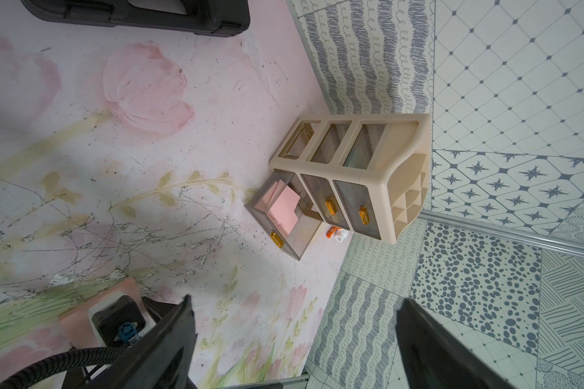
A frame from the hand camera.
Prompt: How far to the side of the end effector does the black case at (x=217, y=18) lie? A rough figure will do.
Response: left 10 cm

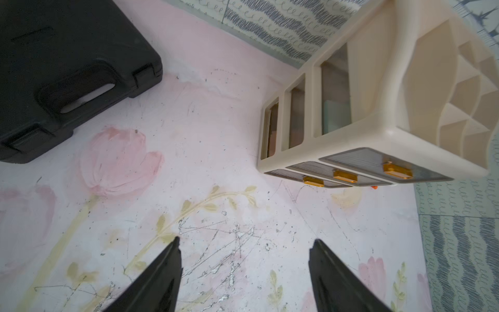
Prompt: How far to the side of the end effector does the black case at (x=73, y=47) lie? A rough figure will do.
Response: left 23 cm

